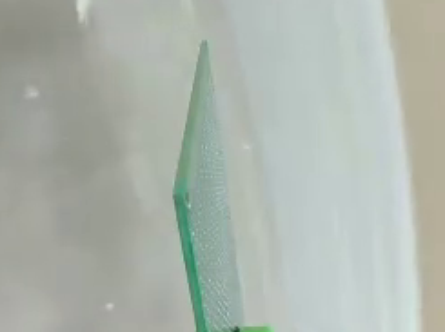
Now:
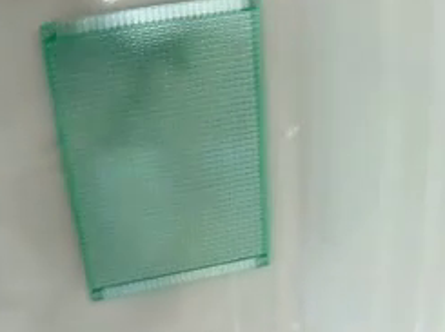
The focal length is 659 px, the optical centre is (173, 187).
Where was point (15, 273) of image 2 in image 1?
[22, 298]
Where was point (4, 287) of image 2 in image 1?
[15, 313]
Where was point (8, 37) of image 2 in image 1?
out of view
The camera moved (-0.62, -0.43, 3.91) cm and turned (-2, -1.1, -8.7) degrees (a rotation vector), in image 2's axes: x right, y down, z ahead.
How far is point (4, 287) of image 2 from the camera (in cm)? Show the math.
Same point in image 1: (15, 313)
Lens distortion: too large to triangulate
Depth: about 27.4 cm
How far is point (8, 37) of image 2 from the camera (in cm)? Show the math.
Same point in image 1: out of view, so can't triangulate
Depth: about 22.9 cm
